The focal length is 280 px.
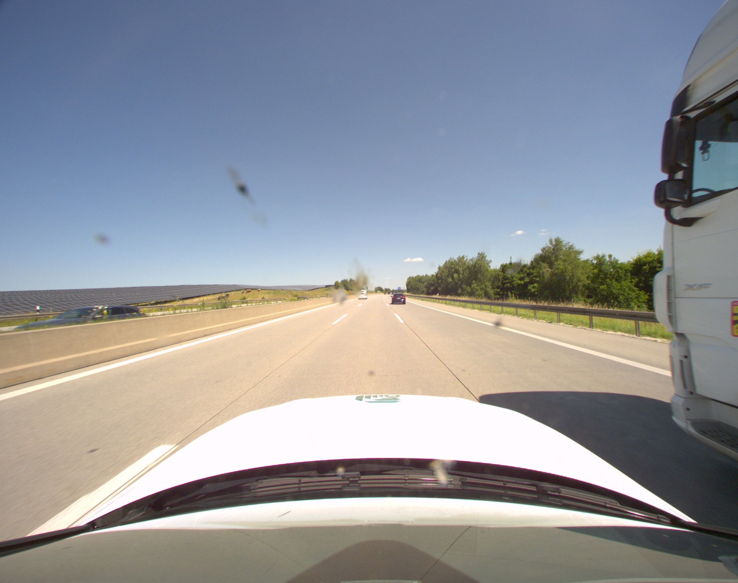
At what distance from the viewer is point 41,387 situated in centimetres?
467

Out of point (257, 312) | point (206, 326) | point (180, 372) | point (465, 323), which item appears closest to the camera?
point (180, 372)

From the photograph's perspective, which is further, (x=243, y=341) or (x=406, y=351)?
(x=243, y=341)

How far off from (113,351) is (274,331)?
5.01 meters

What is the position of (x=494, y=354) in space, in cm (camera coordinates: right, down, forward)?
(287, 152, 658)

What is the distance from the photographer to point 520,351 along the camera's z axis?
6.87 m

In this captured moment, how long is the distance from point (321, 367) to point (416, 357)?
7.24 feet

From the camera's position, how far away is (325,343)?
330 inches

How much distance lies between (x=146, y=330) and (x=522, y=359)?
980cm

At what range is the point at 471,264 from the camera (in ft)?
220

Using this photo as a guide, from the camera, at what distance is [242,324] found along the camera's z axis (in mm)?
13090

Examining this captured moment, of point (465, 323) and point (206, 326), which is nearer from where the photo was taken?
point (206, 326)

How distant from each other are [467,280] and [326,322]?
192 feet

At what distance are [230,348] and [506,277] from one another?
6818 cm

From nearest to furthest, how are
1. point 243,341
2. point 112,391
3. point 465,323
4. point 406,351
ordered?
point 112,391, point 406,351, point 243,341, point 465,323

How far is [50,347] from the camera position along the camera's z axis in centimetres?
546

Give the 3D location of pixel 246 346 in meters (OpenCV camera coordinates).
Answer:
(-3.73, 1.63, 8.09)

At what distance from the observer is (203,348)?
7823 mm

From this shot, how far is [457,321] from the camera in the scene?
45.2ft

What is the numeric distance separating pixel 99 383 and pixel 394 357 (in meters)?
5.51

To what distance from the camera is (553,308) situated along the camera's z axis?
13.8 meters

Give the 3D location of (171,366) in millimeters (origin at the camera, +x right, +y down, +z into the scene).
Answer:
(-4316, 1611, 5893)
